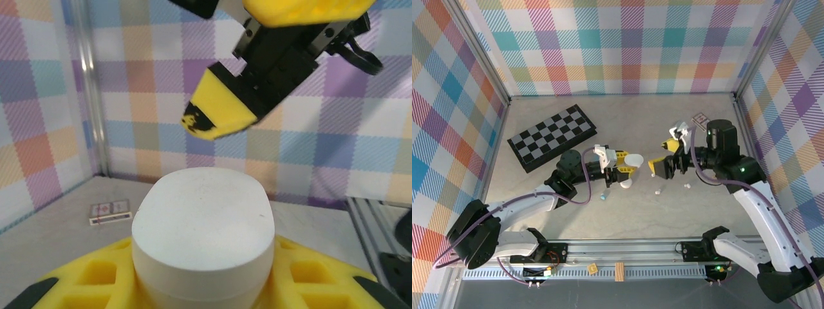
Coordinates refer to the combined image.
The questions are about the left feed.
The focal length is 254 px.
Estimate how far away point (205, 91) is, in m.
0.193
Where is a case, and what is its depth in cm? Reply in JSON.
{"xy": [203, 219], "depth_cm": 6.5}
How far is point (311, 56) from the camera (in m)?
0.175
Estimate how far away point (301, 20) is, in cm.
9.7
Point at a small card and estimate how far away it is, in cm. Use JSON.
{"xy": [109, 212], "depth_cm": 56.4}
